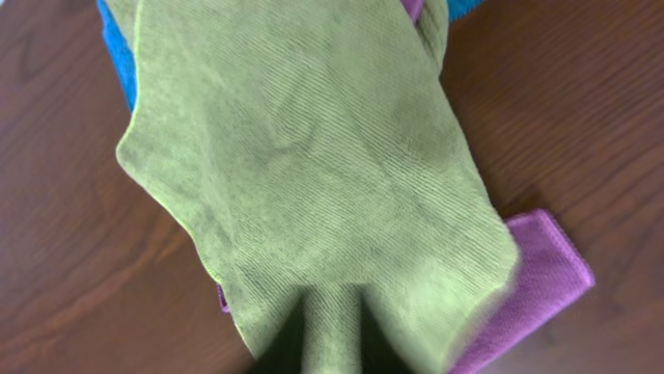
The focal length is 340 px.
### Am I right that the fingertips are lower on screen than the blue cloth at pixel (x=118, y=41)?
Yes

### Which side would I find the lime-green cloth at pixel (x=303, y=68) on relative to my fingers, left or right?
Left

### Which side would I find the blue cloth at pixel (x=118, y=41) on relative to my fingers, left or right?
Left

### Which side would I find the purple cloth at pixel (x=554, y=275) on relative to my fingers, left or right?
Right

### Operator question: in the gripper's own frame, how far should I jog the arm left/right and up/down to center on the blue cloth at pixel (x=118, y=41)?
Left 182mm, then up 65mm

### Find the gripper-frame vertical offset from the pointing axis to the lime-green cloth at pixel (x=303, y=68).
Up 53mm

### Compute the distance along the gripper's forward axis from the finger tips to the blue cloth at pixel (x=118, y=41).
Approximately 239mm

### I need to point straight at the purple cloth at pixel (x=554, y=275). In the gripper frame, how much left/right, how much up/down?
Right 116mm, then down 42mm

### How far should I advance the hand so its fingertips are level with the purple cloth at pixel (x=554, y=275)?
Approximately 66mm

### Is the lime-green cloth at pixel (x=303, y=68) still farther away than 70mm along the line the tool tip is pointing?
Yes

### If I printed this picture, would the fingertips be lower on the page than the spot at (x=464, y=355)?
No

